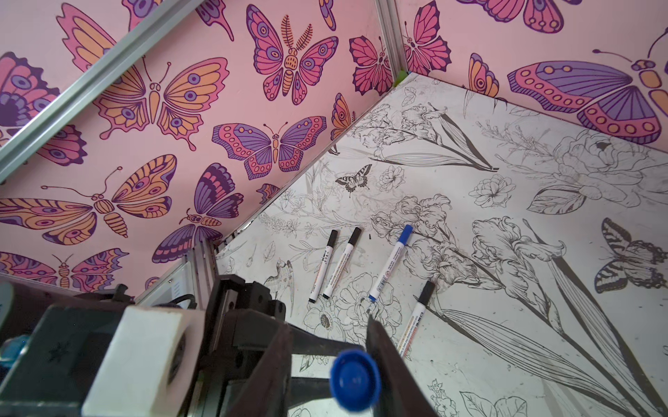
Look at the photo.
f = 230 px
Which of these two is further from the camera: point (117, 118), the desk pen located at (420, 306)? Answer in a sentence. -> Point (117, 118) is the farther one.
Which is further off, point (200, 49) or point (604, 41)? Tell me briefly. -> Point (200, 49).
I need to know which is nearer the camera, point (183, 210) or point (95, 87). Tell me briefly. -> Point (95, 87).
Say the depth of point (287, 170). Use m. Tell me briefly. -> Approximately 0.690m.
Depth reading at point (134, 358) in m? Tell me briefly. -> Estimated at 0.076m.
